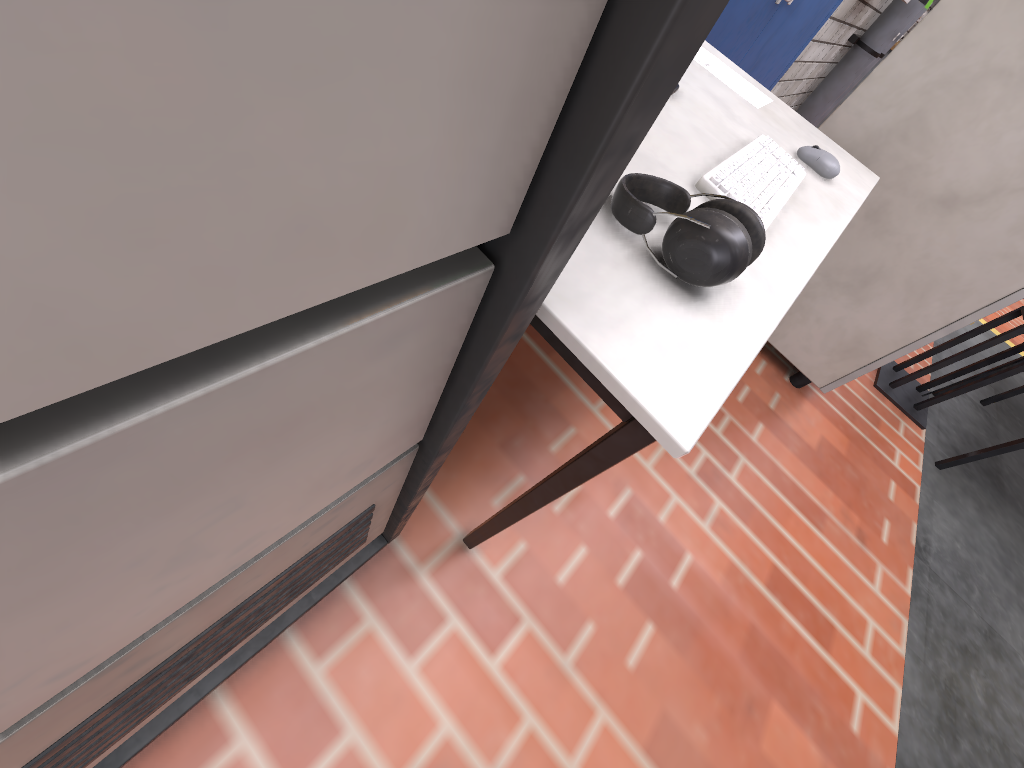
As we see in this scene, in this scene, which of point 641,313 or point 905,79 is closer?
point 641,313

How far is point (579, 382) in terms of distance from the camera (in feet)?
4.488

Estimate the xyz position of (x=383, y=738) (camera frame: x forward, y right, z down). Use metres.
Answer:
(0.740, -0.245, 0.676)

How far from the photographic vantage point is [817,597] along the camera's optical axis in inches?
49.71

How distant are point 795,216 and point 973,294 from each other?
1.135 metres

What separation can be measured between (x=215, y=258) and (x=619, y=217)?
1.544 feet

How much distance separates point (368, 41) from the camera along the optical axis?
3.24 inches

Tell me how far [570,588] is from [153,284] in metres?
1.091

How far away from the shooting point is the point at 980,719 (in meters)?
1.246

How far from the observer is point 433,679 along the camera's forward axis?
31.94 inches

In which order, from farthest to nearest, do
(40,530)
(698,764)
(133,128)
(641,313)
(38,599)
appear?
(698,764) > (641,313) > (38,599) > (40,530) > (133,128)

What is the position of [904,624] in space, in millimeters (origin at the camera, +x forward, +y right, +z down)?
(1334, 1349, 827)

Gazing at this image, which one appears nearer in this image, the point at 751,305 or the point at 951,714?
the point at 751,305

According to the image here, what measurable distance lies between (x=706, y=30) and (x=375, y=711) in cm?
103.7

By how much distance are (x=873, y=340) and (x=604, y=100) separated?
1962mm

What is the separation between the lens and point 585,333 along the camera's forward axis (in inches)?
14.64

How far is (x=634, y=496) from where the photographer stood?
1211mm

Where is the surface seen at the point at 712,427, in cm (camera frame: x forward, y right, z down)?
(149.1, 77.0, 16.7)

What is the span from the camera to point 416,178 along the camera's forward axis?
12.2 cm

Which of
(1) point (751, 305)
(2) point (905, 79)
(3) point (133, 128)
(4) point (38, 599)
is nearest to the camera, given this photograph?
(3) point (133, 128)

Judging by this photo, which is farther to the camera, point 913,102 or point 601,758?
point 913,102

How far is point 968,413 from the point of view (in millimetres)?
2333

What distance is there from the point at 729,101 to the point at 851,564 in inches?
61.81
